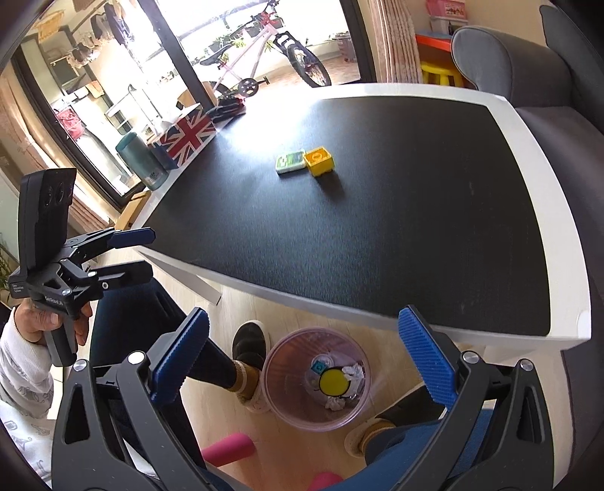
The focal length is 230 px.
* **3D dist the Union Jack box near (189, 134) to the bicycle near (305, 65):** 1.411 m.
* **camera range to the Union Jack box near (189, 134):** 0.493 m.
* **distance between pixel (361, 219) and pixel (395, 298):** 0.094 m.
